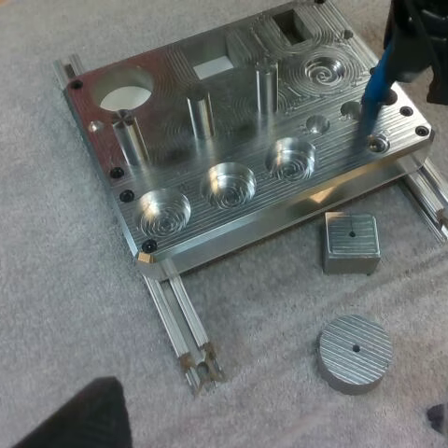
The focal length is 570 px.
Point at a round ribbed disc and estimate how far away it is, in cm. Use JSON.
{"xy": [357, 350], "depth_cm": 38.5}
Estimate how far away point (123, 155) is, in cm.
42.4
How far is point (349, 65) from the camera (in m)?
0.469
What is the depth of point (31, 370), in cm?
40.6
